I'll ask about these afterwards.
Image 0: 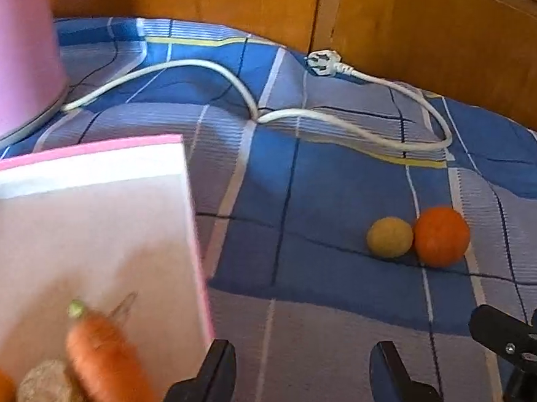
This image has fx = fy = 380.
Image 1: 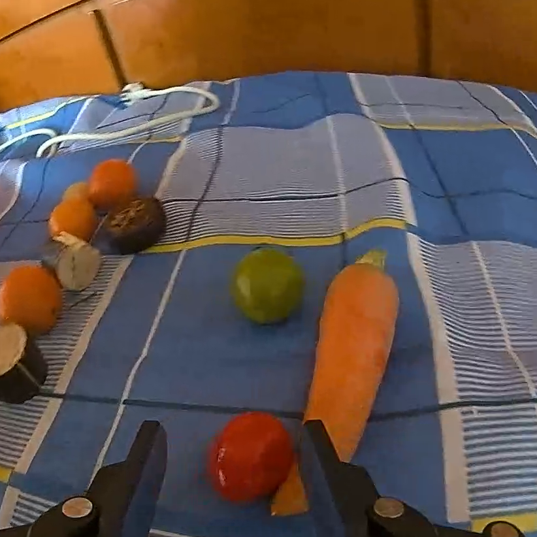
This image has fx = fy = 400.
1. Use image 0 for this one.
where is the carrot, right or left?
left
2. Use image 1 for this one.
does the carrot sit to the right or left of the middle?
right
